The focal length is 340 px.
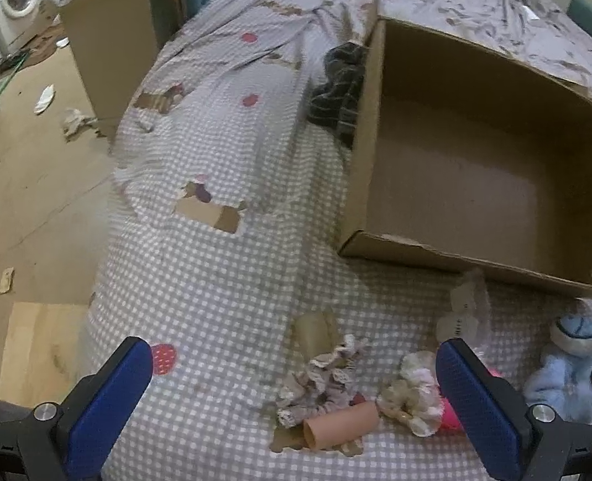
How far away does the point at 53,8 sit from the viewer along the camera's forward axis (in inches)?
19.35

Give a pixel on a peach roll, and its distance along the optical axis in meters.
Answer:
(339,425), 0.191 meters

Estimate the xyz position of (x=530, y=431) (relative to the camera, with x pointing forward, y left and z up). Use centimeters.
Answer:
(5.5, -5.4, -4.4)

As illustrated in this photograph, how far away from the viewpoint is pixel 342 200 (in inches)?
12.13

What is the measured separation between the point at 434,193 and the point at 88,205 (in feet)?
3.173

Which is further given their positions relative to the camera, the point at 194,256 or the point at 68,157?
the point at 68,157

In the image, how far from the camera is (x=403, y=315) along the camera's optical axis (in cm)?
24.7

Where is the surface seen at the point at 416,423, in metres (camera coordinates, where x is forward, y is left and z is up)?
(0.189, -0.078, -0.119)

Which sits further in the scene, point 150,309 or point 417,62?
point 417,62

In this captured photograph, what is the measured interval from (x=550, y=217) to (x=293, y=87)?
1.130 feet

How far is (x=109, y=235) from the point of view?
1.012ft

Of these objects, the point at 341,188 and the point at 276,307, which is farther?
the point at 341,188

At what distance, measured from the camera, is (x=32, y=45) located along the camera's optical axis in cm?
161.4

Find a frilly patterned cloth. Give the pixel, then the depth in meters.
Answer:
[321,383], 0.198 meters

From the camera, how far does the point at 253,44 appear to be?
0.449 meters

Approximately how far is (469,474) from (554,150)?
14.27 inches

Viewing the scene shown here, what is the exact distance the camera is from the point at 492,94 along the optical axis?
27.3cm

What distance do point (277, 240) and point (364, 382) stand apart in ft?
0.427

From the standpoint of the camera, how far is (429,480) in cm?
17.4
